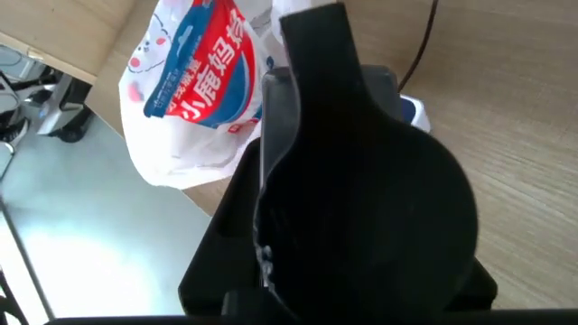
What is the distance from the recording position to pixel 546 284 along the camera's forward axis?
21.8cm

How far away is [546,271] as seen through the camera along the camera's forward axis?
0.722 feet

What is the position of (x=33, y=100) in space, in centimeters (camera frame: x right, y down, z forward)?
(-163.8, -39.2, 188.0)

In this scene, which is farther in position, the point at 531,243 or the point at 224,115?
the point at 224,115

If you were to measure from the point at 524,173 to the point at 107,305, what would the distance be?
185.6 centimetres

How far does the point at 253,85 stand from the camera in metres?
0.374

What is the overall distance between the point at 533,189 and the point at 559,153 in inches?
1.38

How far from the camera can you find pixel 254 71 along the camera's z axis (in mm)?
369

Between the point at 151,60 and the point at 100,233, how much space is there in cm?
171.2

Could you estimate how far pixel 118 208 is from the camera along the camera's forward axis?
169.7 centimetres

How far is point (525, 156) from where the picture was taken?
0.809 ft

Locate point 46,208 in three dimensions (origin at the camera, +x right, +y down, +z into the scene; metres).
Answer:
(-1.667, 0.329, 2.013)

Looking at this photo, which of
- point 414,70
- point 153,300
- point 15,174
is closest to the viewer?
point 414,70

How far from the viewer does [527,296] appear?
0.724 ft

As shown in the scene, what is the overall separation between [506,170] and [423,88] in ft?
0.357

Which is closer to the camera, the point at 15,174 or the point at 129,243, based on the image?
the point at 129,243

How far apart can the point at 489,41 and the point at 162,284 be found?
154.6 centimetres

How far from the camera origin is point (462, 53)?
293 mm

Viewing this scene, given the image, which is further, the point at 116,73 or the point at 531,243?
the point at 116,73

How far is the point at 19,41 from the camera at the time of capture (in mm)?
531

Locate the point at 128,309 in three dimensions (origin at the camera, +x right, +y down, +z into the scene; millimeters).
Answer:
(-790, 733, 1446)

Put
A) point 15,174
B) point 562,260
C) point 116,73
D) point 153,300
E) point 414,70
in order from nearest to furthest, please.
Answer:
1. point 562,260
2. point 414,70
3. point 116,73
4. point 153,300
5. point 15,174

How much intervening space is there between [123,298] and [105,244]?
0.352 metres
